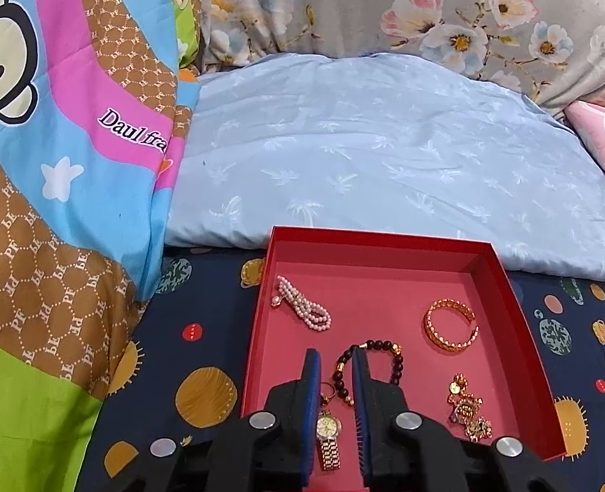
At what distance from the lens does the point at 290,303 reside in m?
0.308

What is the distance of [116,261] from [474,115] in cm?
83.2

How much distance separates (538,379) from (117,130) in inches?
22.11

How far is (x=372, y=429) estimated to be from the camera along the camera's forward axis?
0.071m

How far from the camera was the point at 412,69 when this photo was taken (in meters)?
0.859

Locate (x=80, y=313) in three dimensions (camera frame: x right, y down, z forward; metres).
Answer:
(-0.209, 0.057, 0.249)

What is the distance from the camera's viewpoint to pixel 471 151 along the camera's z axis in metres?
0.543

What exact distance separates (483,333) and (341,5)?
0.959 meters

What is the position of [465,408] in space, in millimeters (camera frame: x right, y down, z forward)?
(139, 138, 230)

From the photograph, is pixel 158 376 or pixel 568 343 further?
pixel 568 343

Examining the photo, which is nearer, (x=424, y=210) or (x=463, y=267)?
(x=463, y=267)

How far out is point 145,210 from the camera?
335mm

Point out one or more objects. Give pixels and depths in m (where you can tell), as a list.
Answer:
- light blue quilt (389, 155): 0.485 m
- gold bangle (429, 326)
- dark bead bracelet (397, 358)
- gold watch (329, 430): 0.212 m
- monkey-print blanket (43, 166)
- pearl bracelet (304, 304)

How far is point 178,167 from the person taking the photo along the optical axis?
418 millimetres

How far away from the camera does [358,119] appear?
1.933ft

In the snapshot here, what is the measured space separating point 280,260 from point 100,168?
0.830ft

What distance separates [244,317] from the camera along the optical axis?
0.306 m

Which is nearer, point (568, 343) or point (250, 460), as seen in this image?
point (250, 460)
